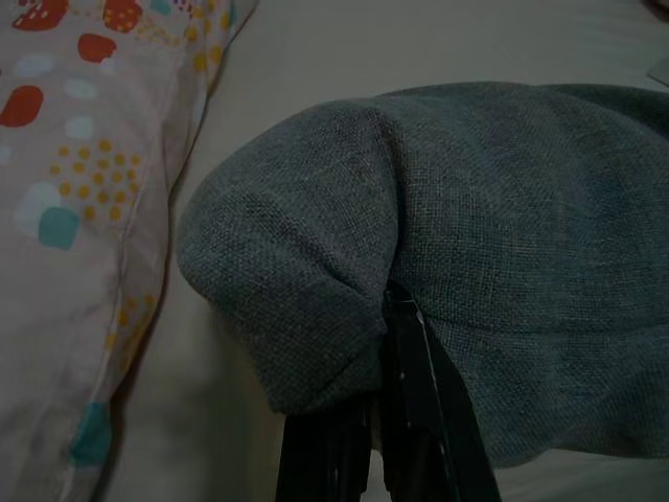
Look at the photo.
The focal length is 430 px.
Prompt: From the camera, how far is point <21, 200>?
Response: Roughly 10.2 inches.

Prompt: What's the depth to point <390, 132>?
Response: Somewhere near 4.1 inches.

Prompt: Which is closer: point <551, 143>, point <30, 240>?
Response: Point <551, 143>, it seems.

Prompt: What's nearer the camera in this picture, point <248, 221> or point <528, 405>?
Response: Point <248, 221> is nearer.

